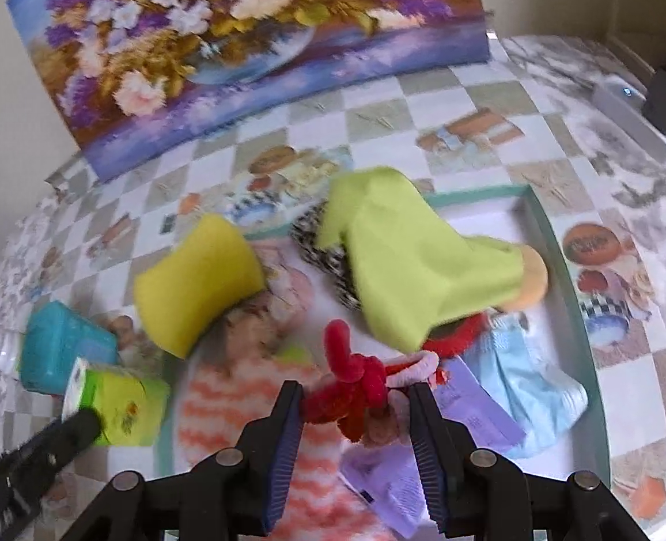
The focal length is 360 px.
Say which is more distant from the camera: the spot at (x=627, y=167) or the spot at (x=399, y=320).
spot at (x=627, y=167)
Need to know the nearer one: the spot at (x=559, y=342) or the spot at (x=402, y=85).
spot at (x=559, y=342)
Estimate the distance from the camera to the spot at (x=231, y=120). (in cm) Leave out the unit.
42.0
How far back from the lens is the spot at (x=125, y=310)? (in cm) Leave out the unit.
33.0
